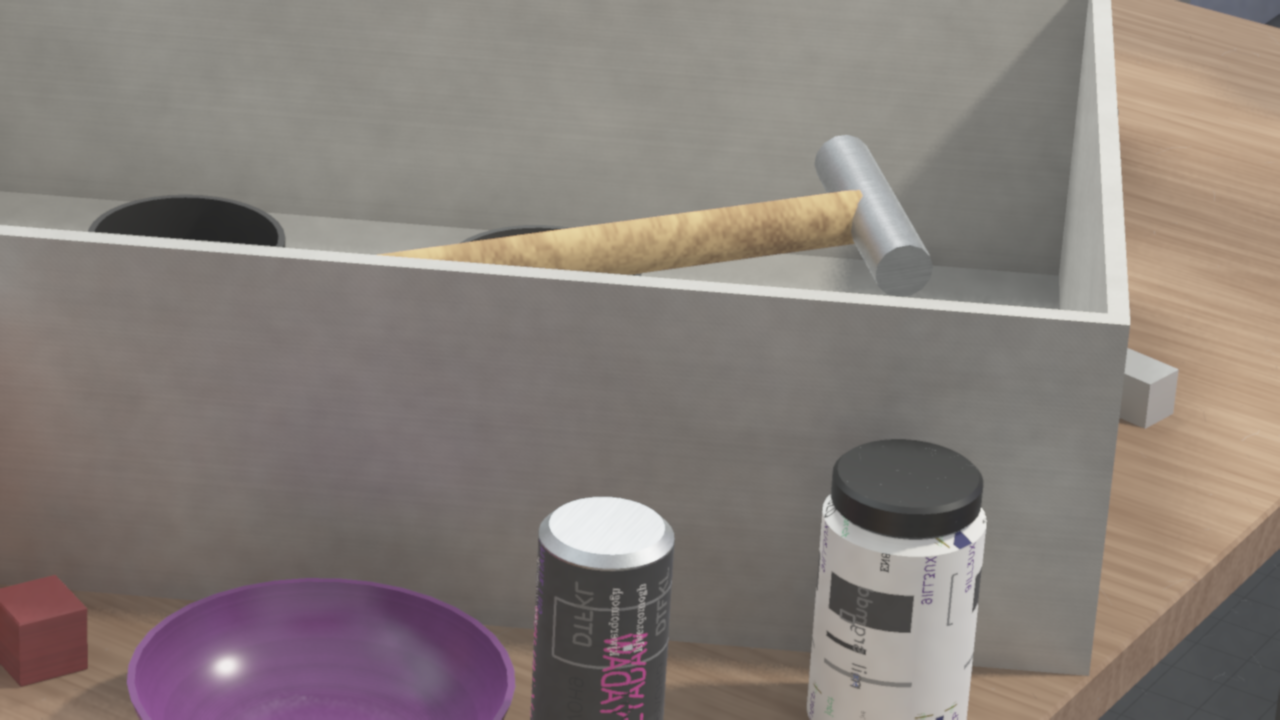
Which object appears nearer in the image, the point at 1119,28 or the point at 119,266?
the point at 119,266

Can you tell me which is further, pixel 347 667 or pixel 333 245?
pixel 333 245

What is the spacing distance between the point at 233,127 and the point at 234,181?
1.21 inches

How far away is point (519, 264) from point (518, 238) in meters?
0.014

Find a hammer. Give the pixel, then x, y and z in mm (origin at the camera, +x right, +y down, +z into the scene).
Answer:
(735, 232), at (44, -58, 1876)

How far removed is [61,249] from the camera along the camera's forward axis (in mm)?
1725

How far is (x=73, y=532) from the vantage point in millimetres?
1787

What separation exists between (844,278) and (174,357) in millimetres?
476

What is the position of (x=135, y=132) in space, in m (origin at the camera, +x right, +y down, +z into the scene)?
(-0.261, -0.118, 2.131)

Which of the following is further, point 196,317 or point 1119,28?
point 1119,28

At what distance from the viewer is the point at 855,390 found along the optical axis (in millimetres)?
1726

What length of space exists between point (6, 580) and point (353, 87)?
1.344ft

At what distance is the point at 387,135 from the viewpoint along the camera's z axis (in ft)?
6.956

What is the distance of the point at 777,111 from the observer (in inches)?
82.55

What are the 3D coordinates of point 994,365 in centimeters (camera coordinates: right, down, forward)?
(14.8, 0.2, 171.5)

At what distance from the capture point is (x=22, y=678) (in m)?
1.725

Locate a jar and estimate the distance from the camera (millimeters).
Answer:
(897,584), 1666 millimeters

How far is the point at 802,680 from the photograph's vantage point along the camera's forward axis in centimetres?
176.4

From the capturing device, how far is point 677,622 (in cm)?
178.4
